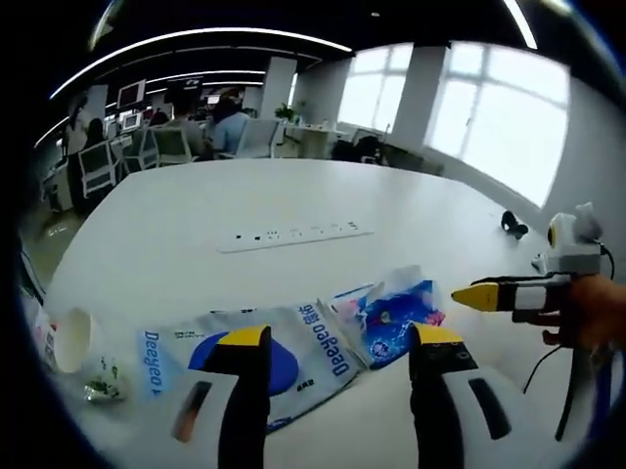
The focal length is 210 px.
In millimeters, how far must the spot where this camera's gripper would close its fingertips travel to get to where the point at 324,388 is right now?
87

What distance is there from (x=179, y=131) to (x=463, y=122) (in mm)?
3004

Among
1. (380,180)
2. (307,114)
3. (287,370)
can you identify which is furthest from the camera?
(307,114)

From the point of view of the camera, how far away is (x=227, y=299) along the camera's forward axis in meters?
0.23

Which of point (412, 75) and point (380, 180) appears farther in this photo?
point (412, 75)

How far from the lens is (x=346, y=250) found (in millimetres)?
359

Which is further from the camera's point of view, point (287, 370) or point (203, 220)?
point (203, 220)

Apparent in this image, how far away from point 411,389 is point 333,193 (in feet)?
1.65

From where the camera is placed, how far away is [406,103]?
7.964 ft

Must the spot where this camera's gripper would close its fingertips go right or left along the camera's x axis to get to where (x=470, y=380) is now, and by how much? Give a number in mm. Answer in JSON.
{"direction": "right", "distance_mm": 54}

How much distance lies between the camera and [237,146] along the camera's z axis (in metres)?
1.51

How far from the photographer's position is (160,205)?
36.0 centimetres

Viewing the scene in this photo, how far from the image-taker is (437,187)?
101.0 cm

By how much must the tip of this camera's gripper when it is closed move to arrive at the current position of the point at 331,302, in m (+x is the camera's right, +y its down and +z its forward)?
(0.000, 0.024, 0.121)

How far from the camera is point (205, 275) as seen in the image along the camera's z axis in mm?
246

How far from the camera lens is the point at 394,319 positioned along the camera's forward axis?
232 mm

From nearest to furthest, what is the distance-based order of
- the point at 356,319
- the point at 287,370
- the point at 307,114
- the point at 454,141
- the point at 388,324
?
1. the point at 287,370
2. the point at 356,319
3. the point at 388,324
4. the point at 454,141
5. the point at 307,114

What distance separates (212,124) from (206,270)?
1849 mm

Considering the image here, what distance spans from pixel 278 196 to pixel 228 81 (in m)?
6.11

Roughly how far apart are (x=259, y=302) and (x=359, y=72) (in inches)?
178.14

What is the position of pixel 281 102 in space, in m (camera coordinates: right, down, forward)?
(-1.347, -3.586, 4.344)

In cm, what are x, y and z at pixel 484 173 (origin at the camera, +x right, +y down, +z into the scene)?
(172.2, -77.4, 181.2)

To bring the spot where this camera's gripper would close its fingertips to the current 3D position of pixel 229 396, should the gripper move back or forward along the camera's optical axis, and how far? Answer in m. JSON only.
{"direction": "back", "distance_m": 0.075}

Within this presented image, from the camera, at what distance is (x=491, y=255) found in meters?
0.47

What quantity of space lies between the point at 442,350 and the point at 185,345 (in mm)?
215

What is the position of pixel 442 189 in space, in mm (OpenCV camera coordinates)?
(601, -288, 1008)

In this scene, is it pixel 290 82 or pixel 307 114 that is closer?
pixel 290 82
